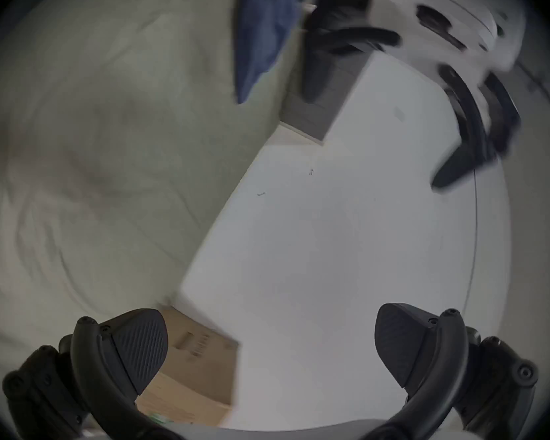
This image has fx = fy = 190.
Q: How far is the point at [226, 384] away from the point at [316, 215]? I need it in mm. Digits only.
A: 1102
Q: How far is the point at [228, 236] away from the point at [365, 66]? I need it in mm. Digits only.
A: 1210
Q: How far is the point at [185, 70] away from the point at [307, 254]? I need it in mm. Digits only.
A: 1119
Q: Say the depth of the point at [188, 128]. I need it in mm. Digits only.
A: 387
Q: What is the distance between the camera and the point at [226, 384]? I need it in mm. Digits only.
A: 561
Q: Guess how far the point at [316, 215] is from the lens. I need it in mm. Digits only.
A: 1262
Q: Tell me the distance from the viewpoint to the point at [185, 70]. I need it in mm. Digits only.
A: 251
